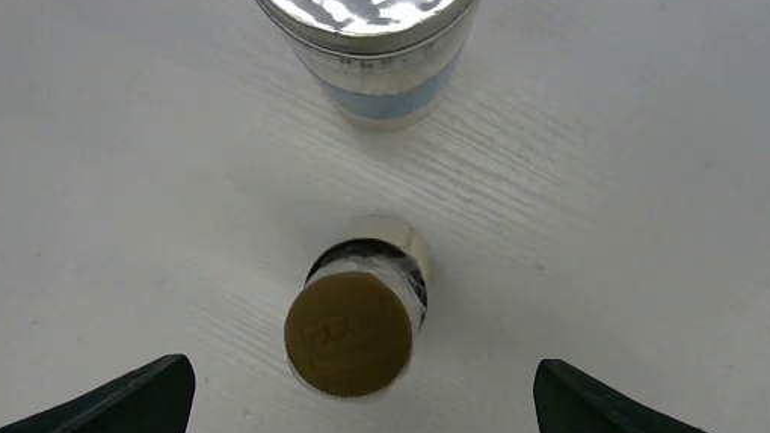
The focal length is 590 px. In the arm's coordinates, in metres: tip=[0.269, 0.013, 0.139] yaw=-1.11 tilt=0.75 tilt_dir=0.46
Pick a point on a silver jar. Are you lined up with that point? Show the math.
Silver jar: pixel (372, 6)
Where the gripper would land if lowered vertically: (363, 369)
Error right in the picture ≈ 0.003 m
Error up in the picture ≈ 0.081 m
Picture right, in the arm's axes = (cos(yaw), sin(yaw)) = (cos(-1.11), sin(-1.11)) = (0.445, -0.896)
Picture up, in the arm's axes = (-sin(yaw), cos(yaw)) = (0.896, 0.445)
Move = error right · picture right + error up · picture up = 0.003 · (0.445, -0.896) + 0.081 · (0.896, 0.445) = (0.074, 0.033) m
Goal = tip + move = (0.269, 0.013) + (0.074, 0.033) = (0.343, 0.046) m
Length of the move = √(0.074² + 0.033²) = 0.081 m
Lined up (within 0.02 m)? 0.081 ≥ 0.02, so no
